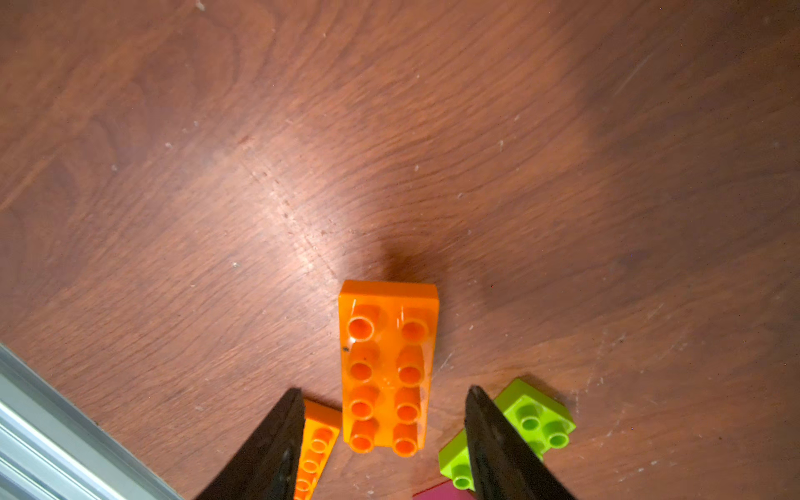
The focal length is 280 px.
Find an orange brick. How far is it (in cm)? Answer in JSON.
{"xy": [386, 346], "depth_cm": 9.3}
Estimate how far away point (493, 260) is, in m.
0.113
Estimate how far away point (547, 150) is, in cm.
9.9
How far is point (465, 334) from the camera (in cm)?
12.6
